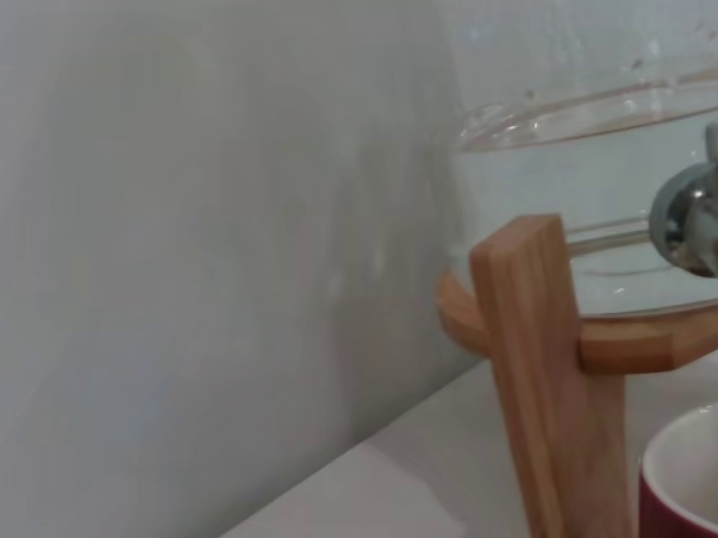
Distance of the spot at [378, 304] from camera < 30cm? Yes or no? no
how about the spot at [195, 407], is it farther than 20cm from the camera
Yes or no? yes
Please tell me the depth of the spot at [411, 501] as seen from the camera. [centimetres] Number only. 33.4
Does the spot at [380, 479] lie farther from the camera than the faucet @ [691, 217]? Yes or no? yes
